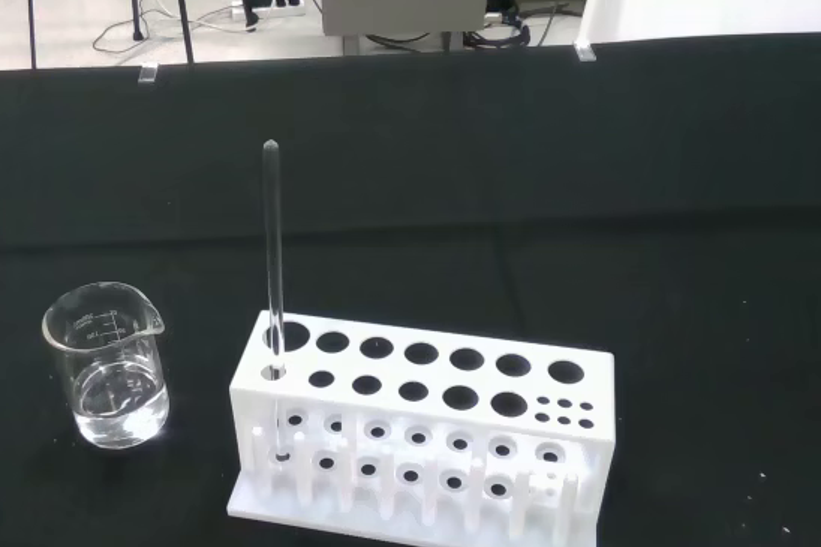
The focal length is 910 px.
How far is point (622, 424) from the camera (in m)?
0.64
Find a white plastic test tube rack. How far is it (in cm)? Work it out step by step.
Location: (450, 442)
Edge pixels: (232, 409), (608, 465)
Size in pixels = √((608 - 232)² + (465 - 409)²) = 380 px
Physical size ≈ 22.6 cm
Depth = focal length × physical size / size in pixels = 910 × 22.6 / 380 = 54.1 cm
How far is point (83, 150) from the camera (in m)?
0.91
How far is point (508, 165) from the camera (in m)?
0.88
